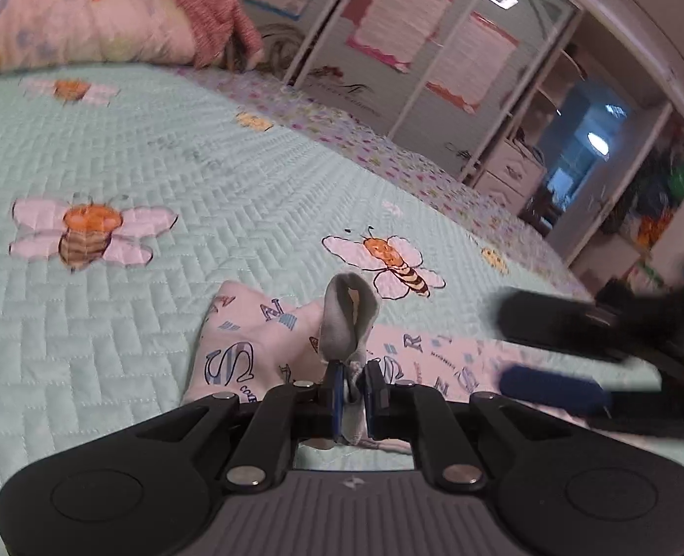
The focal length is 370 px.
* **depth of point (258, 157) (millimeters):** 540
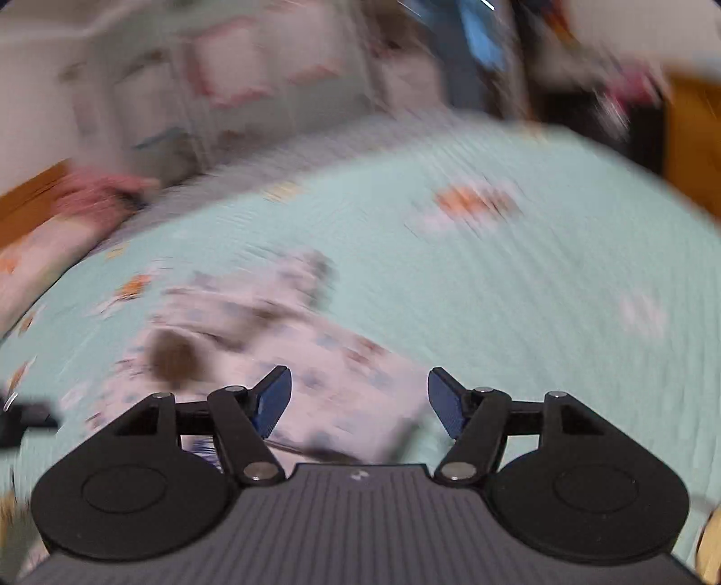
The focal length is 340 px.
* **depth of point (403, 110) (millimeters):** 2030
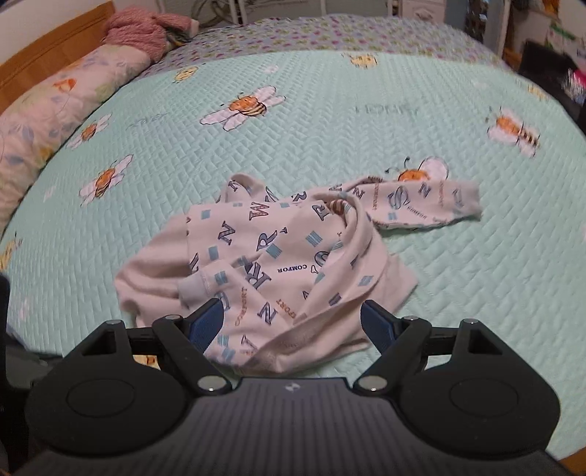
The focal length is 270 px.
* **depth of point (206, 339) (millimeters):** 106
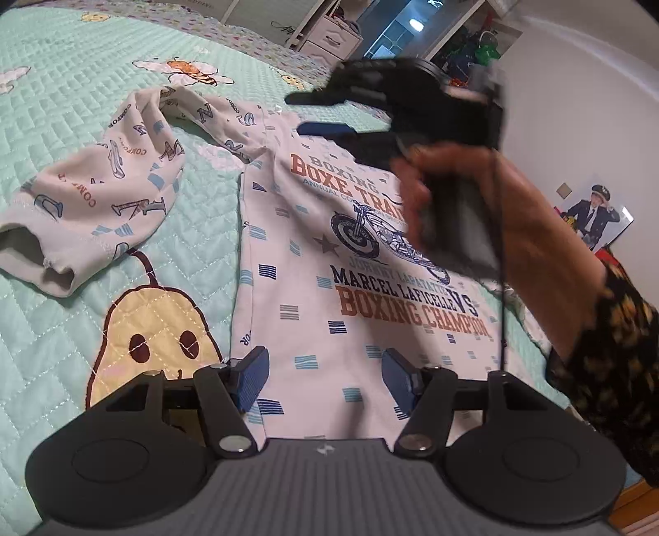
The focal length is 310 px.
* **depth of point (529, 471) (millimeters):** 42
